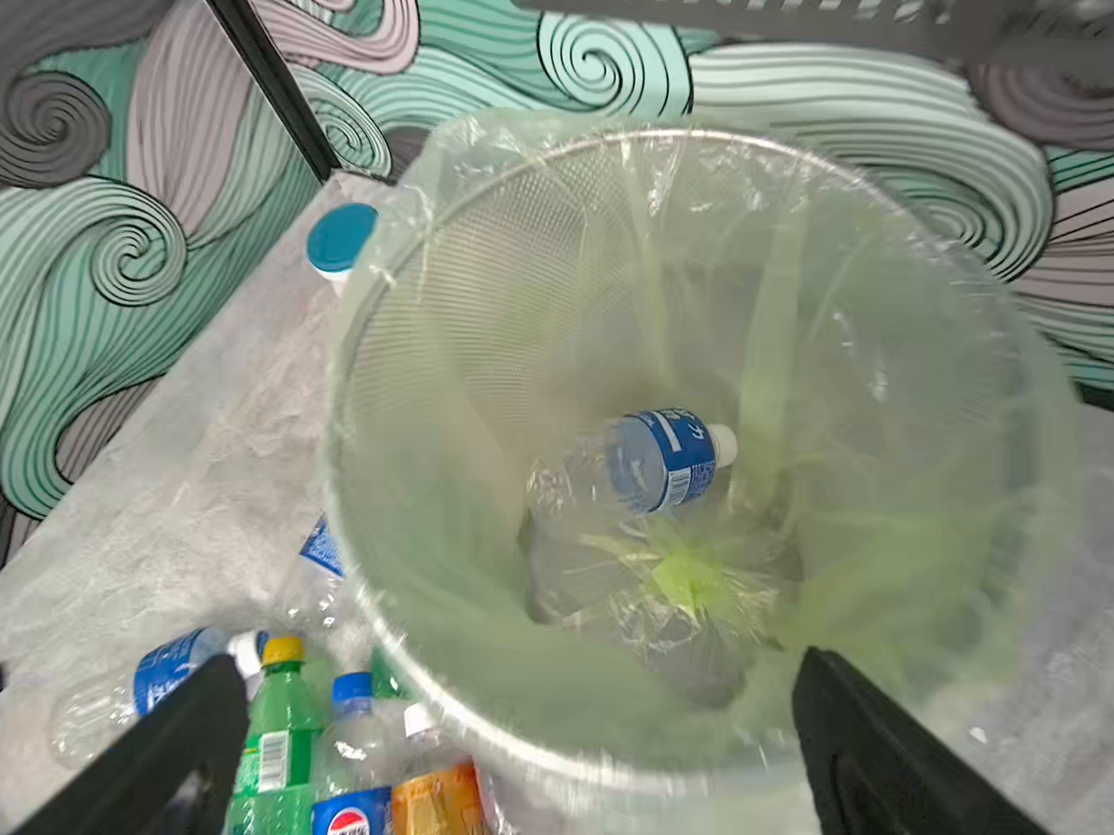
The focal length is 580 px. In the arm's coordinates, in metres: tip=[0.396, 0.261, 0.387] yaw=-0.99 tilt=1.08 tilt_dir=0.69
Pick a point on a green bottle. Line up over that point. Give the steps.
Green bottle: pixel (278, 805)
Where the gripper would land: (576, 728)
Error right in the picture ~ -0.228 m
Error up in the picture ~ -0.024 m
Picture right, in the arm's axes = (cos(yaw), sin(yaw)) = (cos(-0.99), sin(-0.99)) = (0.549, -0.836)
Picture up, in the arm's axes = (-sin(yaw), cos(yaw)) = (0.836, 0.549)
Move = error right * picture right + error up * picture up = -0.228 * (0.549, -0.836) + (-0.024) * (0.836, 0.549) = (-0.145, 0.177) m
New position = tip + move = (0.396, 0.261) + (-0.145, 0.177) = (0.251, 0.438) m
Length of the move = sqrt((-0.145)**2 + 0.177**2) = 0.229 m
Lined up before the move (within 0.02 m)? 0.229 >= 0.02, so no
